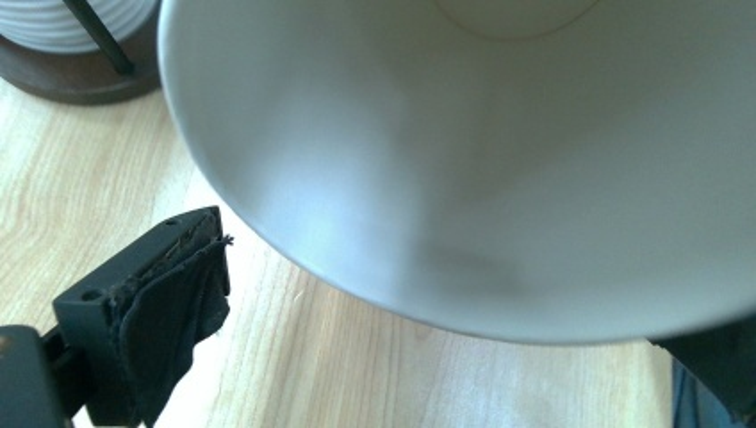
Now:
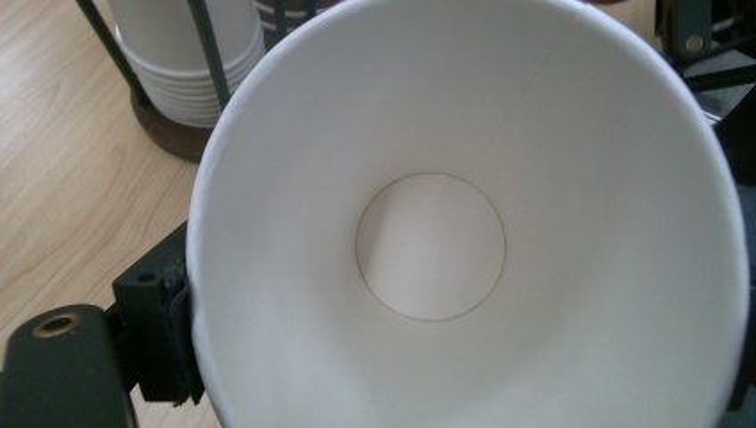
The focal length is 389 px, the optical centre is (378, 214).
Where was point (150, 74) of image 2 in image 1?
out of view
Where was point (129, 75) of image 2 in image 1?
out of view
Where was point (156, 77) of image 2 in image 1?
out of view
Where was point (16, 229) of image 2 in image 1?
out of view
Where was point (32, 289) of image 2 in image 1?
out of view
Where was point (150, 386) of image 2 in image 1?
on the gripper
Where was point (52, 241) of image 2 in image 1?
out of view
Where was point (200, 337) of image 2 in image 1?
moved
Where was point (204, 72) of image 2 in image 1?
out of view
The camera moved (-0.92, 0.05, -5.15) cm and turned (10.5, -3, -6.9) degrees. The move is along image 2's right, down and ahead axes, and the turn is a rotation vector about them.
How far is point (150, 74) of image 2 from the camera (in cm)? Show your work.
Same point in image 1: out of view, so can't triangulate
Depth ≈ 20.2 cm
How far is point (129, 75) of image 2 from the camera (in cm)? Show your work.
Same point in image 1: out of view, so can't triangulate
Depth ≈ 21.8 cm
